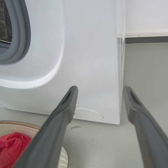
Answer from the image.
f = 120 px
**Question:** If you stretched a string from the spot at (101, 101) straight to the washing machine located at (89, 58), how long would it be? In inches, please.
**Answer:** roughly 6.0 inches

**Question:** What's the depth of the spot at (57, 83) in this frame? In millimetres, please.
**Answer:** 294 millimetres.

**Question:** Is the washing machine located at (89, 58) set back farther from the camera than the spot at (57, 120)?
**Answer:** Yes.

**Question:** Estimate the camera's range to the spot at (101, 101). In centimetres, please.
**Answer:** The depth is 31.4 centimetres.

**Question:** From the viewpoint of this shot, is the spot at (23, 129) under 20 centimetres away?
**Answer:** No.

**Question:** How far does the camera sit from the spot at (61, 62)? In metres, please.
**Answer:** 0.230 metres, roughly.

